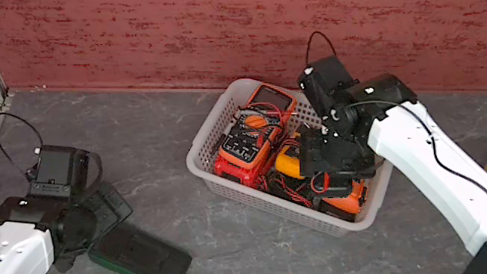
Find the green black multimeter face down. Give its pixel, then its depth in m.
(159, 265), 0.928 m
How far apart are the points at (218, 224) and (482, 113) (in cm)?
64.9
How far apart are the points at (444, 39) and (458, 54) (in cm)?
5.8
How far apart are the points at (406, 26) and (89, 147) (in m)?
0.713
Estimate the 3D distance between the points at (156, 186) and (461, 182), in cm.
65.0
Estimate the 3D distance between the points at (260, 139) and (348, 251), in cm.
26.0
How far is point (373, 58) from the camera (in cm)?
119.9
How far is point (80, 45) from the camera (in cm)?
117.4
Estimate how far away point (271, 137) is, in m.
0.977
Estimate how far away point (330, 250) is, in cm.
98.2
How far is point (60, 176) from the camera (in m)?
0.672
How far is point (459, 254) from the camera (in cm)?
98.1
